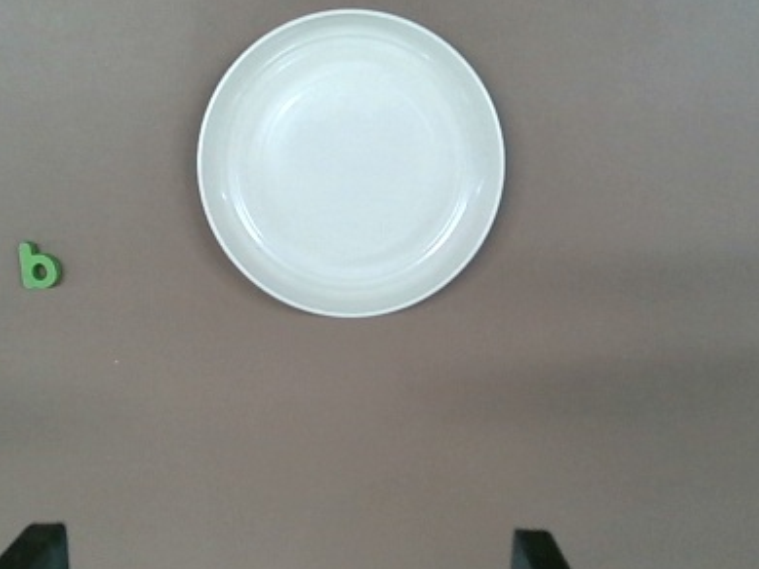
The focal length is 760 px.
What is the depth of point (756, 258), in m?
0.521
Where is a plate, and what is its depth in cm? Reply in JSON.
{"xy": [352, 160], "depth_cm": 50.6}
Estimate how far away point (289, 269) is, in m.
0.516
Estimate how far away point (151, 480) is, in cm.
55.8
